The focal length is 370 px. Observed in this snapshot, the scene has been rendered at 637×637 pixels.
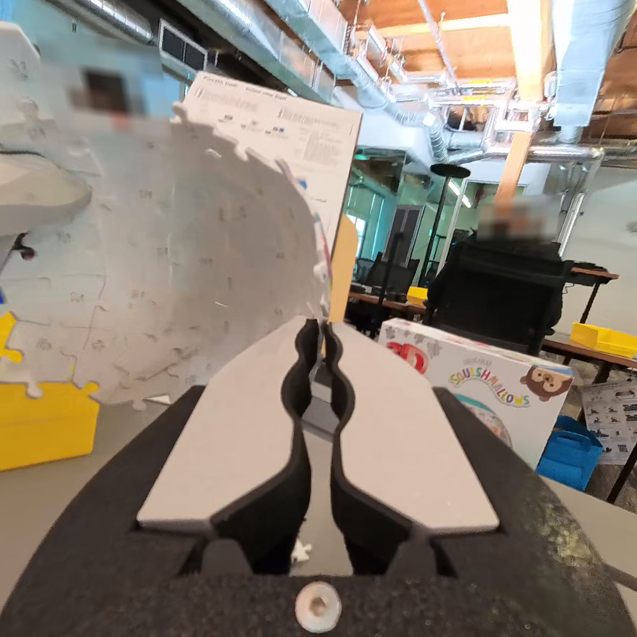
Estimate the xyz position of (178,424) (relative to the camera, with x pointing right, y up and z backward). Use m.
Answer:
(-0.031, -0.024, -0.080)

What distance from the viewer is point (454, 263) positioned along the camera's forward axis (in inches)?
64.61

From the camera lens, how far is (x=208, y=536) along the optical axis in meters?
0.058

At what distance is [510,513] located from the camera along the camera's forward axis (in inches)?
2.43

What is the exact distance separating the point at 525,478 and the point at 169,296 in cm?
15.8

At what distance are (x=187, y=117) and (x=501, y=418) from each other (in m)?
0.368

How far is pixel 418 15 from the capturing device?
12.804 ft

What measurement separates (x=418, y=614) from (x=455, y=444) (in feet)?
0.122

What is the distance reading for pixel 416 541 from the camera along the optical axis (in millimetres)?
58

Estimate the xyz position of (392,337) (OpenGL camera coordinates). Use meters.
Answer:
(0.084, -0.024, -0.415)

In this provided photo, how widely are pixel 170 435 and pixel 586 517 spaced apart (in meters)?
0.564

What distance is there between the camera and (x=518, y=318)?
1.625 meters

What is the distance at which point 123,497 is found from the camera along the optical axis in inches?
2.52

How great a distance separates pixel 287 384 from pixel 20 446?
1.245 feet

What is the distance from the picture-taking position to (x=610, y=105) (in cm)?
442.8

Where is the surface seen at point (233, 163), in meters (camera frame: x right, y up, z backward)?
(-0.032, 0.057, -0.144)

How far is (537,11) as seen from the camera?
299.0cm
